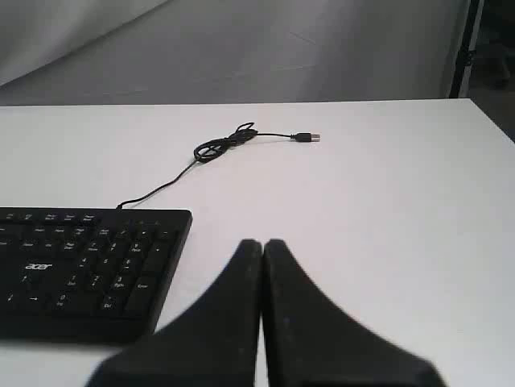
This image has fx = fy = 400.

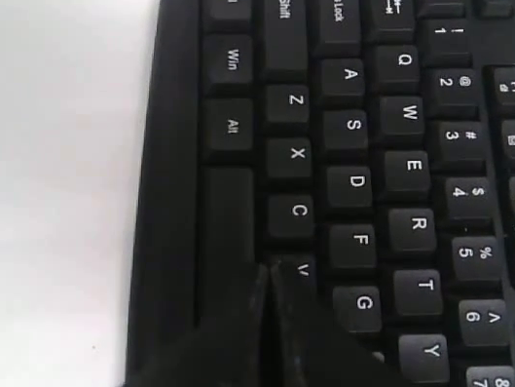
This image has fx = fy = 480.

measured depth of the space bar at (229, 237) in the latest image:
15.0 cm.
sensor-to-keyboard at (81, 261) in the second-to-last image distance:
33.4 cm.
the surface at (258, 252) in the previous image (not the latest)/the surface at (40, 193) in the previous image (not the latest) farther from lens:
The surface at (40, 193) in the previous image (not the latest).
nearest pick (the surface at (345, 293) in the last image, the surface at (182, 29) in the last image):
The surface at (345, 293) in the last image.
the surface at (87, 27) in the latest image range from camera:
18.3 cm.
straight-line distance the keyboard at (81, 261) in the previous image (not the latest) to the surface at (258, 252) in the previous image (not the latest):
27.7 cm.
